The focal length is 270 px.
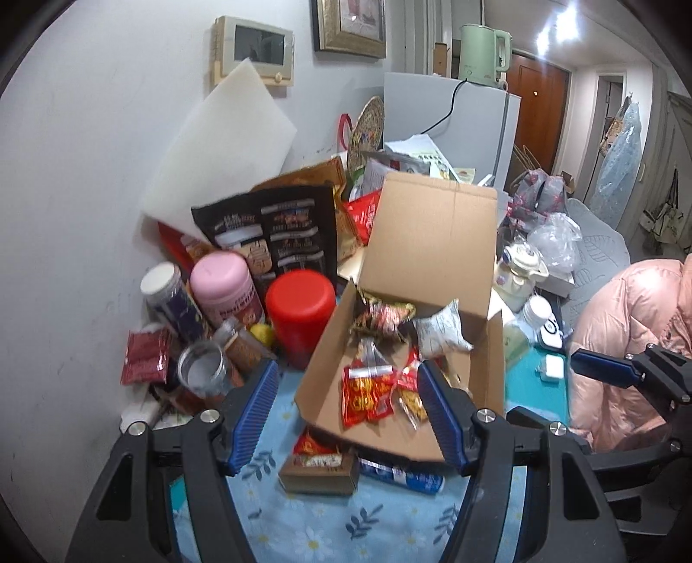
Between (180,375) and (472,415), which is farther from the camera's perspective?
(180,375)

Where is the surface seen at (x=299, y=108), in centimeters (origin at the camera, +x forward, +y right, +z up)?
(56.5, -12.1, 48.3)

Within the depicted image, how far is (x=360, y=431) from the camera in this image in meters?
0.365

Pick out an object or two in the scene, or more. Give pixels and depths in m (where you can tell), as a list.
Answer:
- open cardboard box (329, 377): 0.400 m
- glass jar (203, 373)
- small brown snack box (320, 470): 0.274 m
- white-capped tin (167, 297): 0.285 m
- red jar (301, 310): 0.345 m
- blue packet (402, 474): 0.292 m

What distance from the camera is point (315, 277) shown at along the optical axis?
0.382 metres

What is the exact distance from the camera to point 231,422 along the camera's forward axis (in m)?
0.072

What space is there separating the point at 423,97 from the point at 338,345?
2.928ft

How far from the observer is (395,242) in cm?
45.2

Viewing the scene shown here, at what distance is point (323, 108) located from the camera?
0.650m

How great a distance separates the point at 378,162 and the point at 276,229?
0.990 feet

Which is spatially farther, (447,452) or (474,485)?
(447,452)

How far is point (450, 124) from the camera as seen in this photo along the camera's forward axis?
0.765 m

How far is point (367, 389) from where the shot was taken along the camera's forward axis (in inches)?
15.09

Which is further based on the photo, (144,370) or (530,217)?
(530,217)

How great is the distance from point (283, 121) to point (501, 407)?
668 mm

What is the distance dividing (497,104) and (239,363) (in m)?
1.057

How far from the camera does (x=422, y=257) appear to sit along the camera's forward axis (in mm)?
436

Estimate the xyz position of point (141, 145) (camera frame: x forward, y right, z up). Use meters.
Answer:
(0.271, -0.316, 0.228)
